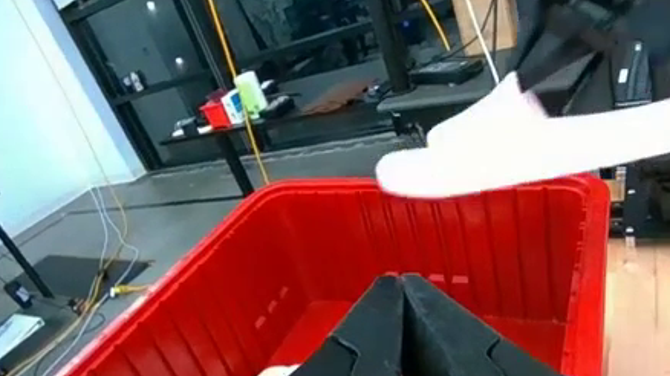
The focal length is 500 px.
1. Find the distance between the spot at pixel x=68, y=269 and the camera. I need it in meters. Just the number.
3.53
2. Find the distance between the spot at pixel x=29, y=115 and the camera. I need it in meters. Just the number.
4.37
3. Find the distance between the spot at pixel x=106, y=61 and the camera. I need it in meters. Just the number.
5.04
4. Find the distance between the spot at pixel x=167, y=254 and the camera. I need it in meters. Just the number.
3.27
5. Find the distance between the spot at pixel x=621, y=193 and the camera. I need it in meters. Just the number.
0.80
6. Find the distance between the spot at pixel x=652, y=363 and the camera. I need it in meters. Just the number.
0.51
